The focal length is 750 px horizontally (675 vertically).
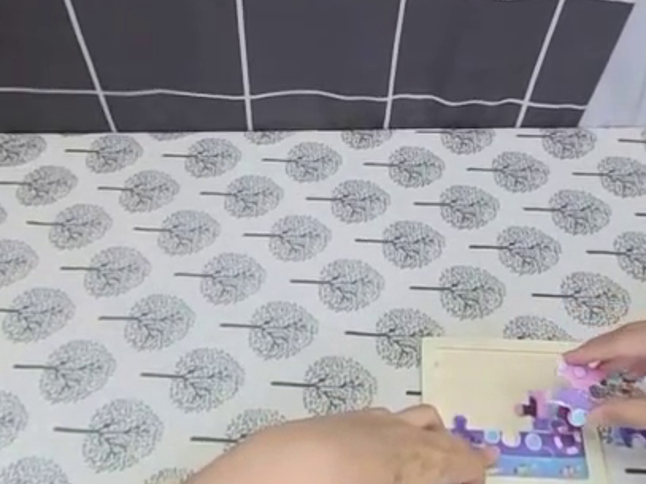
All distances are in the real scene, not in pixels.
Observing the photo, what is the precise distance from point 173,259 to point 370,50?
0.242 metres

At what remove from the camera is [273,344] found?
539 mm

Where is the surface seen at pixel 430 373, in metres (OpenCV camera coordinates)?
(0.073, 0.097, 0.518)

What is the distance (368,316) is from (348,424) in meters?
0.169

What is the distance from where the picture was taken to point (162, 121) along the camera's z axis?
0.661m

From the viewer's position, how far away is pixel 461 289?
55.9 cm

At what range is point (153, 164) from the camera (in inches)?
25.51

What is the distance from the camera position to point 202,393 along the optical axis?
517 mm

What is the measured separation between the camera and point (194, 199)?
24.54 inches

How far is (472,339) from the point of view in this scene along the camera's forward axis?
1.751 ft

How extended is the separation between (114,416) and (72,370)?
1.93 inches

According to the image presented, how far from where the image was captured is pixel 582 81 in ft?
2.022

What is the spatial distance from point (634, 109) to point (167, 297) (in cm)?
43.1

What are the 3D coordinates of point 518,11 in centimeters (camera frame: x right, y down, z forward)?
(15.3, -19.9, 55.6)

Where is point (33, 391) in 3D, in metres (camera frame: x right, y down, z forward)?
(-0.191, 0.108, 0.520)

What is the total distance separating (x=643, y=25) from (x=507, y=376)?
31.8 centimetres

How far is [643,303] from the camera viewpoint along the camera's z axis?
0.550m
